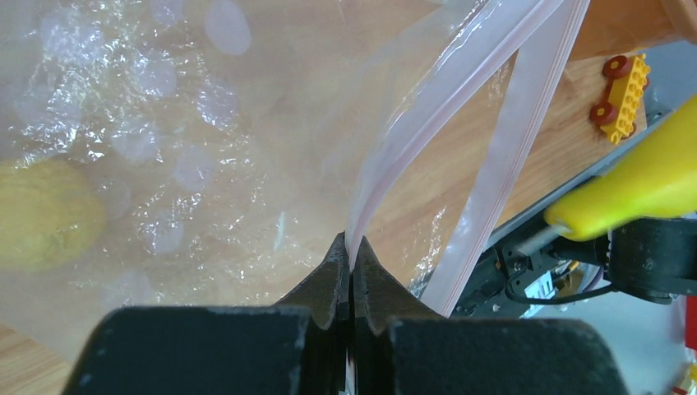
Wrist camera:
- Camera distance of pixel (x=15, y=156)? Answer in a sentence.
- It's about 21.5 cm away.
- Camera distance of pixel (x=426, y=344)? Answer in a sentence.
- It's about 3.3 cm away.
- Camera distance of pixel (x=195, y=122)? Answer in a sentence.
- It's about 25.6 cm away.
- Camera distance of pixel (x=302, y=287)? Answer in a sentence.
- It's about 9.1 cm away.
